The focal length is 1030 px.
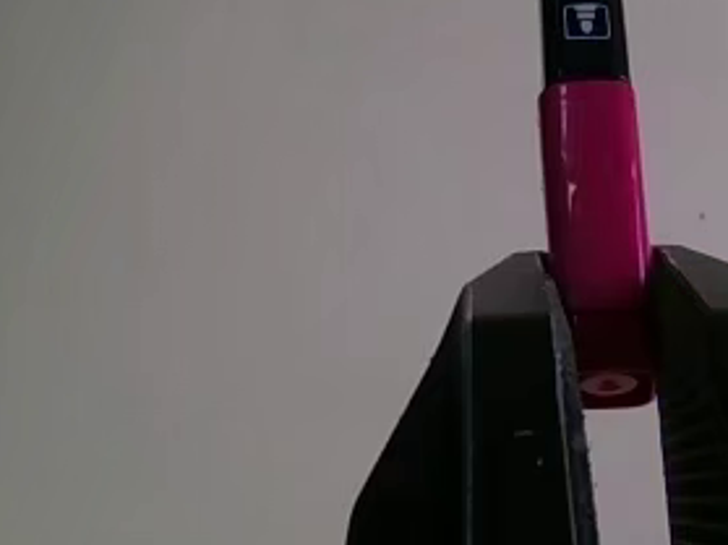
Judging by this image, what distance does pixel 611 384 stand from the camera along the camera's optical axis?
9.9cm

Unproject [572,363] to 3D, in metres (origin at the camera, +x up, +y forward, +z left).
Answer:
(-0.007, 0.079, -0.016)

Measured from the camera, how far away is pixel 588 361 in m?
0.097

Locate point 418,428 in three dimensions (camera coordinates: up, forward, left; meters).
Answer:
(-0.011, 0.072, -0.004)

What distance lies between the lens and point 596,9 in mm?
106

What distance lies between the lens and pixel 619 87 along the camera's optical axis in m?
0.101

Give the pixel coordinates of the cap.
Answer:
[598,194]

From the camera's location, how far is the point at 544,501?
64 millimetres

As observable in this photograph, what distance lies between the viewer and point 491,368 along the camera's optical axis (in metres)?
0.073

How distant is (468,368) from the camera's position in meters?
0.074

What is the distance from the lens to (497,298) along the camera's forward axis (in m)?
0.083
